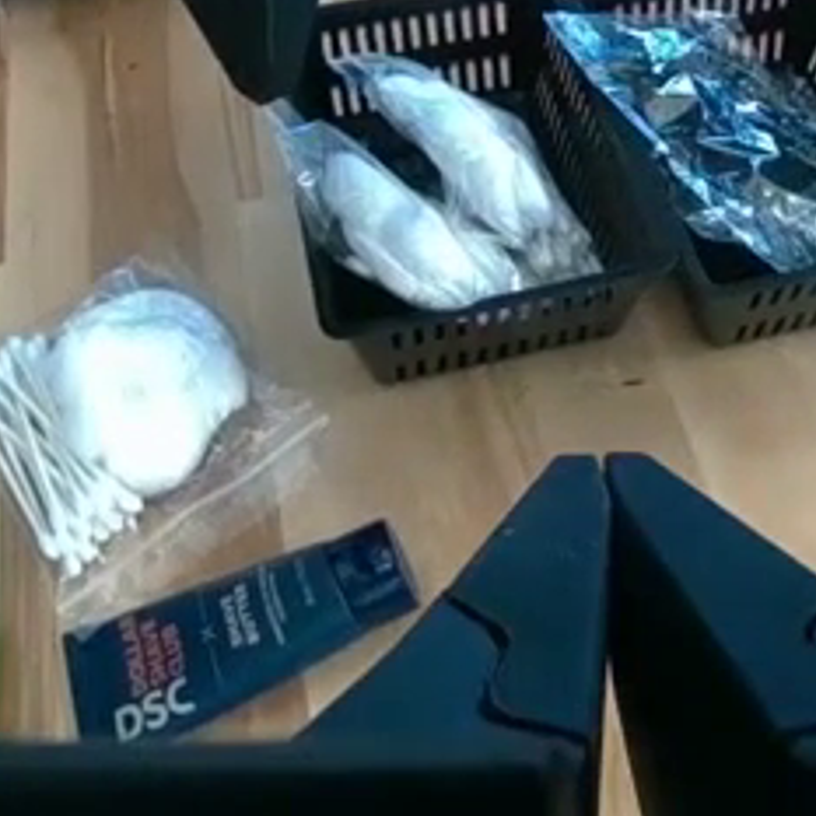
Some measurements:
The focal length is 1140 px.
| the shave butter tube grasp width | 1.4in |
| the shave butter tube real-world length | 4.0in |
